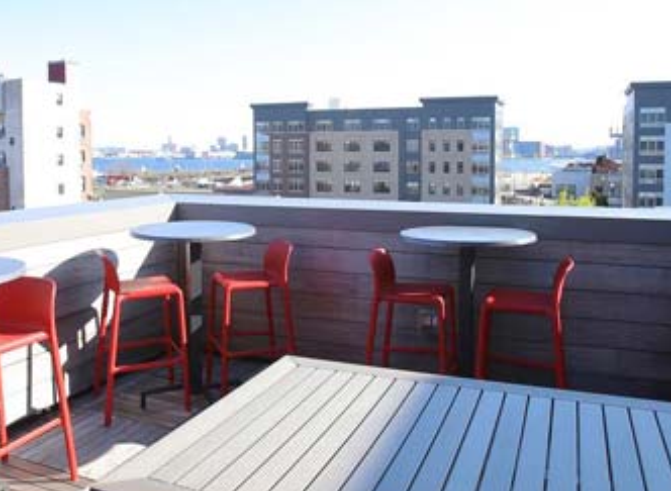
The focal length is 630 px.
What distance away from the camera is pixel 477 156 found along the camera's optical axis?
51.7m

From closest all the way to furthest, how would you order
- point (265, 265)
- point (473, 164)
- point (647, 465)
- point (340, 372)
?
point (647, 465) → point (340, 372) → point (265, 265) → point (473, 164)

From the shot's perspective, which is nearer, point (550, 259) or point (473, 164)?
point (550, 259)

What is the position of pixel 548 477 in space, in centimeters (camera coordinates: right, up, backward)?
(43, -46, -131)

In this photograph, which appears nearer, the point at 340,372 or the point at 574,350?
the point at 340,372

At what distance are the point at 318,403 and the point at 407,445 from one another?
0.34 meters

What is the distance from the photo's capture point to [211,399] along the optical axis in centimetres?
379

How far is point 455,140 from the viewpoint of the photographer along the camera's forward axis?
2046 inches

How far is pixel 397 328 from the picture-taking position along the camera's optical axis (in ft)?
13.0

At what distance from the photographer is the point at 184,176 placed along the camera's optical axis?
176 feet

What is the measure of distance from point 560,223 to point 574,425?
2.12 metres

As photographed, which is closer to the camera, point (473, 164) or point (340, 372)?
point (340, 372)

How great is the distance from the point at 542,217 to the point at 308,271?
4.90ft

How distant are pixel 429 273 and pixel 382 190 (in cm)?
5015

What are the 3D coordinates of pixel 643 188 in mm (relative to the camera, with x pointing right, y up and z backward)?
(21286, 4007, -43356)

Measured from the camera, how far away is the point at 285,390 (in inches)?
71.9

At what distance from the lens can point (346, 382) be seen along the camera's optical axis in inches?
74.1

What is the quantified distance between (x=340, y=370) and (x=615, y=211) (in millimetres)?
2333

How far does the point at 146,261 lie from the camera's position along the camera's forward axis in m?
4.20

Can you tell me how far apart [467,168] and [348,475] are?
52.6m

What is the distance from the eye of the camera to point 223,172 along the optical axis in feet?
204

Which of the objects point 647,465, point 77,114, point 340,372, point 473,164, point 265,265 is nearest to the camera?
point 647,465

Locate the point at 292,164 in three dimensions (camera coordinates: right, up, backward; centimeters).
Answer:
(-393, 741, -5607)
